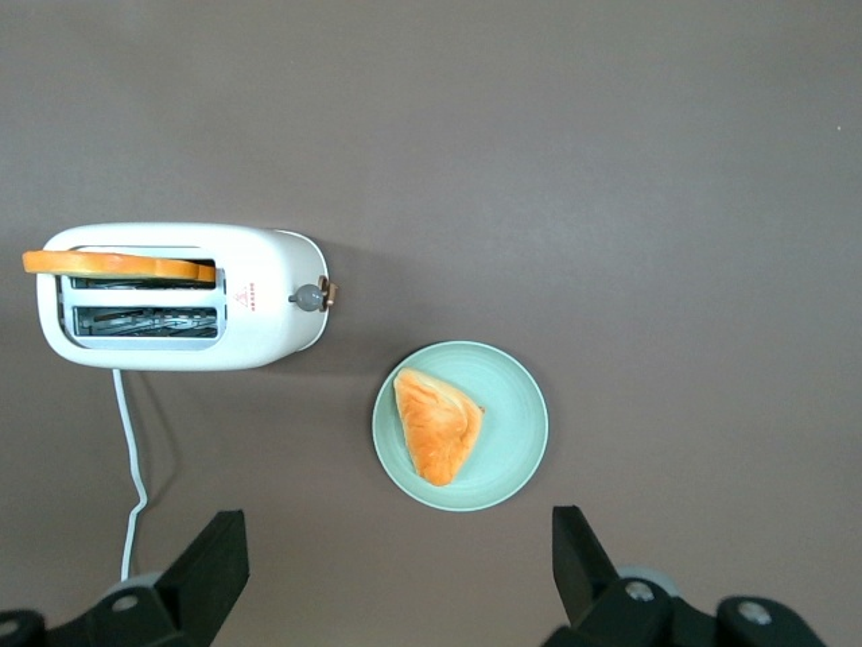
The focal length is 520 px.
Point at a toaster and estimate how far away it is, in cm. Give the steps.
Location: (270, 344)
Edges: (179, 223), (179, 371)
Size in the image = 371 − 223 = 148 px
Real size ≈ 12.9 cm
Depth = focal length × real size ÷ size in the image = 520 × 12.9 ÷ 148 = 45.3 cm
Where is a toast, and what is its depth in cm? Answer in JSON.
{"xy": [120, 266], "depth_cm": 38.0}
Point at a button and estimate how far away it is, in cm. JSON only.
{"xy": [310, 298], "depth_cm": 46.0}
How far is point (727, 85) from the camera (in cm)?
56.7
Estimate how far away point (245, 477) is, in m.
0.625
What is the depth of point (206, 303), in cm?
44.6
